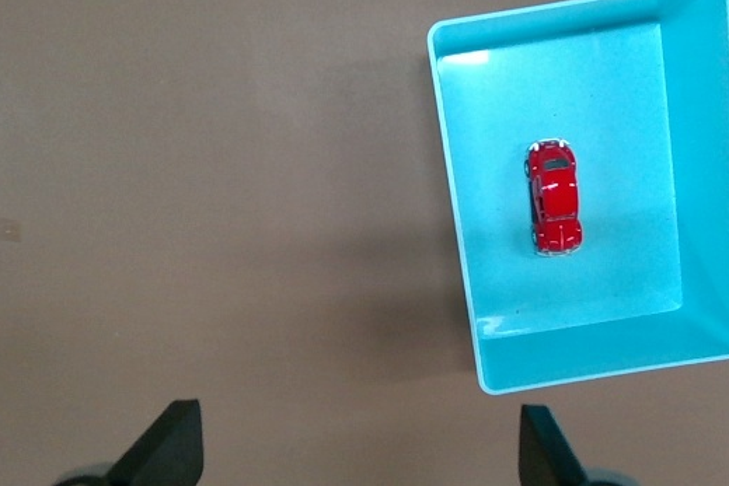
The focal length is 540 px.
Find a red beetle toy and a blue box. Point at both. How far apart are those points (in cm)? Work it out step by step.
Red beetle toy: pixel (553, 199), depth: about 51.2 cm
Blue box: pixel (714, 163), depth: about 47.3 cm
Offset in the image plane: about 13.5 cm
Depth offset = 51.2 - 47.3 = 3.9 cm
Straight-line distance = sqrt(offset in the image plane^2 + depth offset^2) = sqrt(13.5^2 + 3.9^2) = 14.1 cm
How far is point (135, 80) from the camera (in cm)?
53.1
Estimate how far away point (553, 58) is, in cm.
52.4
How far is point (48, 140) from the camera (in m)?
0.541
